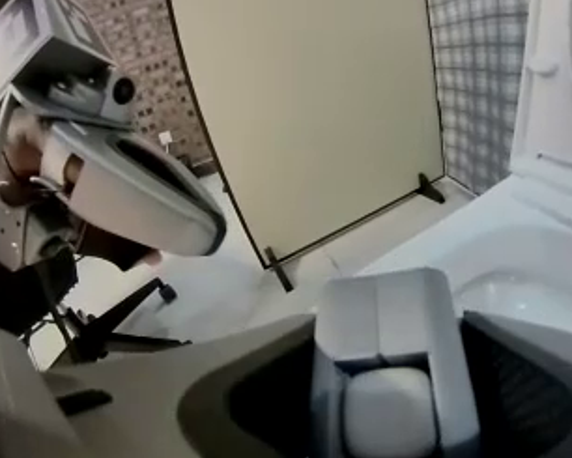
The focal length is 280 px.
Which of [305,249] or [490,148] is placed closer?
[490,148]

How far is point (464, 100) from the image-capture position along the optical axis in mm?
757

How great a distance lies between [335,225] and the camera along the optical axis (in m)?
1.08

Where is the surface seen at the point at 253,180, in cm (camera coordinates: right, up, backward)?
(-10.7, 15.1, -92.8)

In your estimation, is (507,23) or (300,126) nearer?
(507,23)

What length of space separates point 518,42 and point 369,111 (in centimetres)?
55.0

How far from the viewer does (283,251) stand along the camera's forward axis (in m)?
1.07

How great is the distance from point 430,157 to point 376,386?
1.17 m

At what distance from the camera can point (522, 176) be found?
30.8 cm

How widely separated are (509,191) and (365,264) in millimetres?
647

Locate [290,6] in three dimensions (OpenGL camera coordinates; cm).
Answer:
(-3.5, 64.9, -70.7)

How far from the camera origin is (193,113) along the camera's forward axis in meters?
2.19

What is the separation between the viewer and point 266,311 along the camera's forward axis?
938 mm

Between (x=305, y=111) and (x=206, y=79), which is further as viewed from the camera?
(x=305, y=111)

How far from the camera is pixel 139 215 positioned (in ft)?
0.45

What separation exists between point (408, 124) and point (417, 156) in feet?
0.48

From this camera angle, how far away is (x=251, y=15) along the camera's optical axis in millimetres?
703

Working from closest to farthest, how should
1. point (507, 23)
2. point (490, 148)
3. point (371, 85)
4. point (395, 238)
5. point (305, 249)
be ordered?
point (507, 23), point (490, 148), point (371, 85), point (395, 238), point (305, 249)

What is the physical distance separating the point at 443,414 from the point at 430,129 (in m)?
1.15

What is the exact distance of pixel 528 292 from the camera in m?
0.31

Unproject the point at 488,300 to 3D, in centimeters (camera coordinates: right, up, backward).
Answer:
(27.8, -11.7, -33.5)

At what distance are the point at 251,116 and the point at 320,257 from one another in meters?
0.53

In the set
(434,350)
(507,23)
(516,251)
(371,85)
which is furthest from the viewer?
(371,85)
